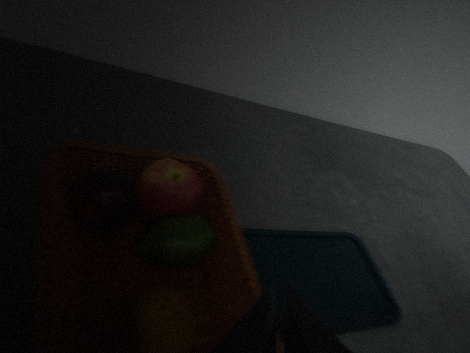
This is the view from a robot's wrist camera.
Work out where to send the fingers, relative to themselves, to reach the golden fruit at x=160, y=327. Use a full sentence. Relative to the gripper's fingertips, the golden fruit at x=160, y=327 is positioned 0.102 m to the left, 0.139 m down and 0.166 m forward.
